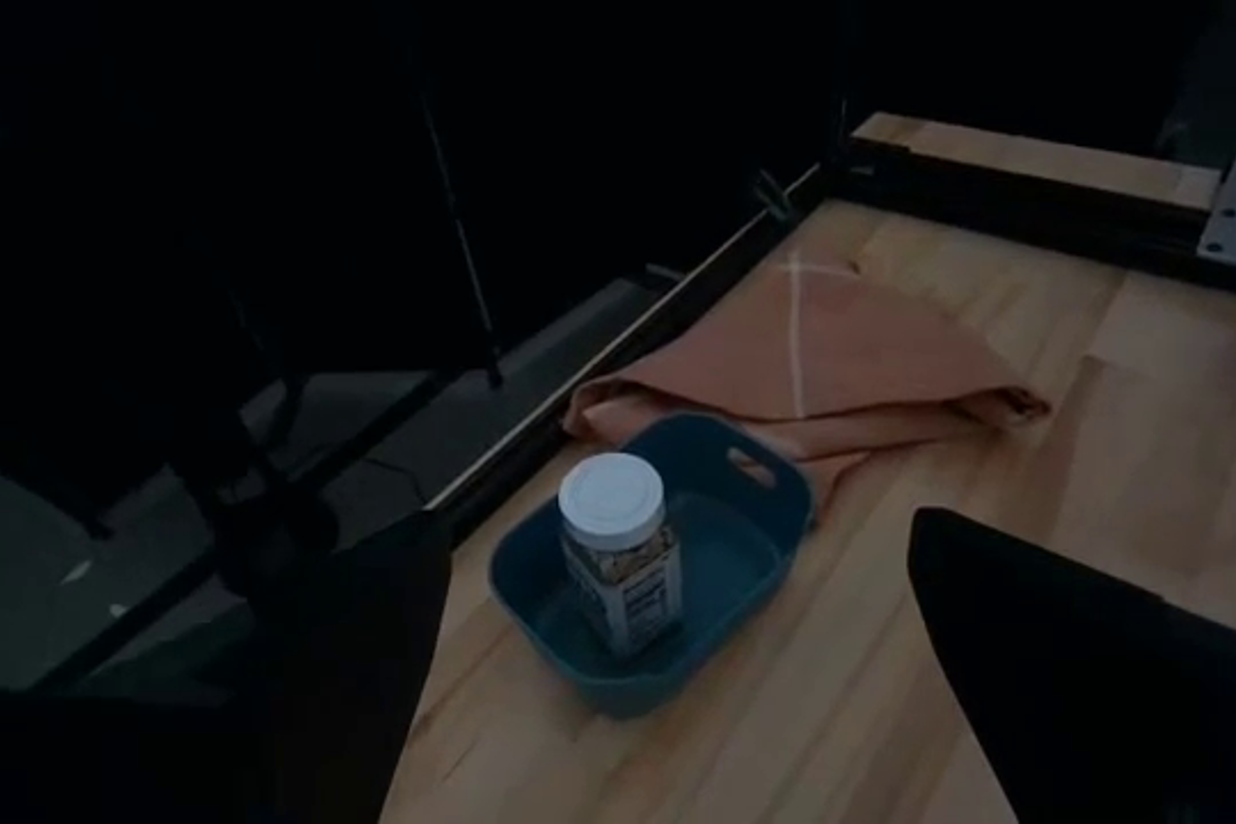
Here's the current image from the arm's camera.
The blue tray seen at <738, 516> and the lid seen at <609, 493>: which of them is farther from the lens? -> the blue tray
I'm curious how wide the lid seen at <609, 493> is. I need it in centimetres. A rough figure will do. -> 4 centimetres
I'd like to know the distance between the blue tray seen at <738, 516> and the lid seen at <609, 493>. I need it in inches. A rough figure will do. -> 5 inches
